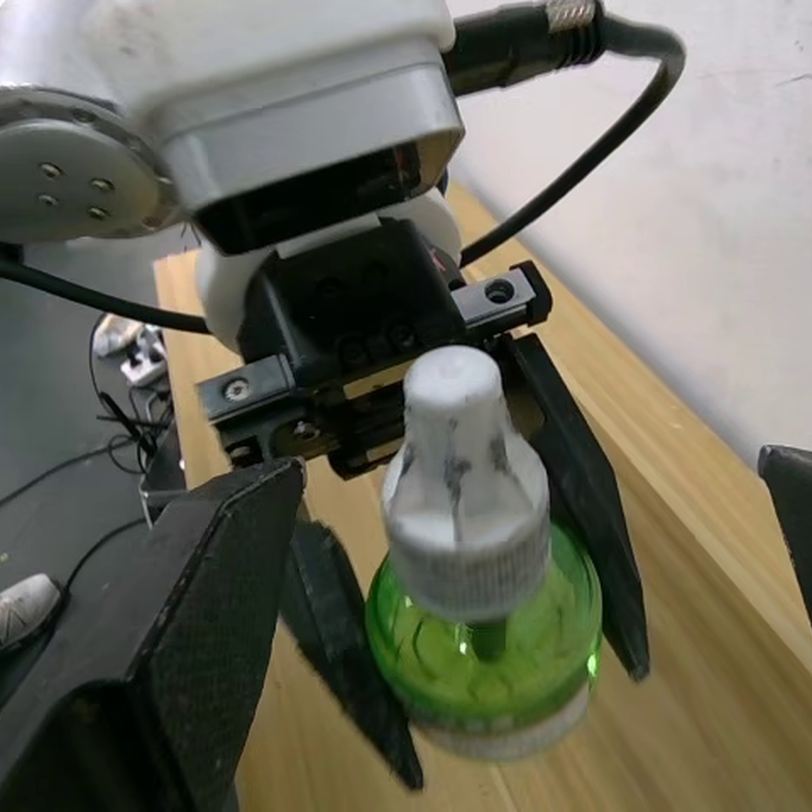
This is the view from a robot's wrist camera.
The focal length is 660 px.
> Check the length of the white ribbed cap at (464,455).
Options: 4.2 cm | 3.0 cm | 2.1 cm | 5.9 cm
4.2 cm
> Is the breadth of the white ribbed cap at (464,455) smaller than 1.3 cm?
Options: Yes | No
No
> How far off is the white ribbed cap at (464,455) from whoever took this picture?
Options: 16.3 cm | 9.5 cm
9.5 cm
